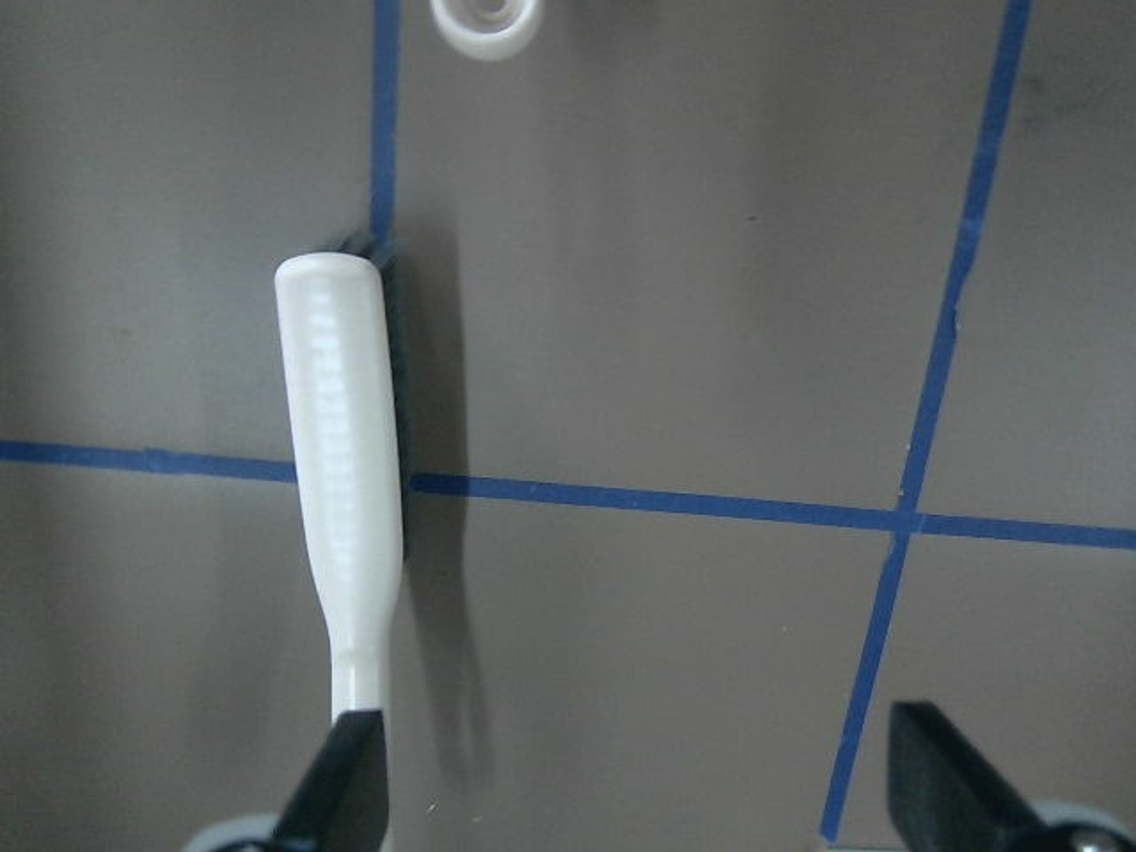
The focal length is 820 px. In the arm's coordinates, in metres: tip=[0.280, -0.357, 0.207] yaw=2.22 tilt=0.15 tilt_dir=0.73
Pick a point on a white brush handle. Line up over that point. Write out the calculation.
White brush handle: pixel (329, 293)
Where the gripper would land: (593, 441)
Gap right in the picture ≈ -0.096 m
Gap up in the picture ≈ 0.073 m
Picture right, in the arm's axes = (cos(yaw), sin(yaw)) = (cos(2.22), sin(2.22)) = (-0.605, 0.797)
Picture up, in the arm's axes = (-sin(yaw), cos(yaw)) = (-0.797, -0.605)
Move = gap right × picture right + gap up × picture up = -0.096 × (-0.605, 0.797) + 0.073 × (-0.797, -0.605) = (0.000, -0.121) m
Goal = tip + move = (0.280, -0.357) + (0.000, -0.121) = (0.280, -0.478) m
Distance to move = √(0.000² + (-0.121)²) = 0.121 m
Lined up before moving (within 0.02 m)? 0.121 ≥ 0.02, so no
